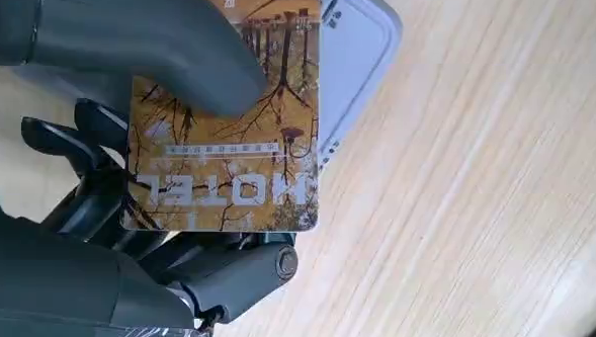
**In this photo, does the point at <232, 199> lie less than 50 mm from the point the shot was taken from? Return a boolean.**
False

**Estimate the real-world distance between the point at <519, 40> and the point at <327, 308>. I need it in mm.**
165

**Guess how far the brown HOTEL card at pixel <241, 134> is from the lens. I need it in mm. Not visible? Then just say 'unknown'.**
116

